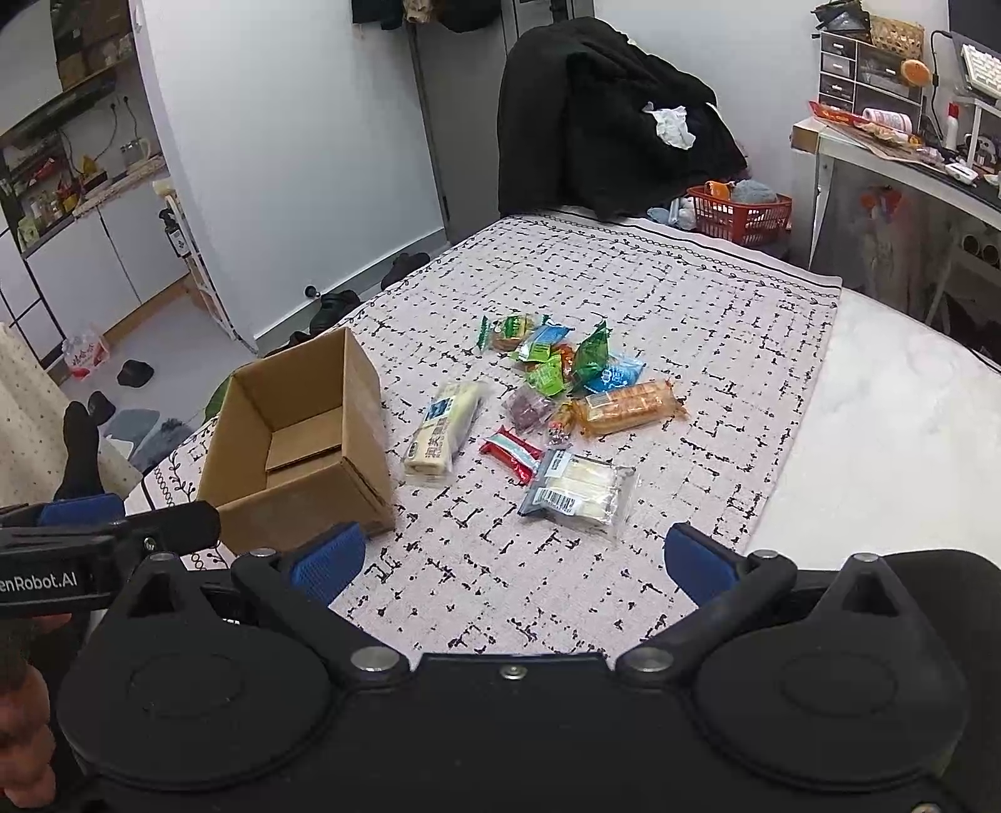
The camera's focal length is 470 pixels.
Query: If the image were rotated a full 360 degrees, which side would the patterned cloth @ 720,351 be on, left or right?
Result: Right.
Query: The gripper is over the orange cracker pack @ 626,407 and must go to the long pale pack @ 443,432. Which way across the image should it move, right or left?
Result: Left.
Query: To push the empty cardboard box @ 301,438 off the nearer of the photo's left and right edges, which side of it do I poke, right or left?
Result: Right.
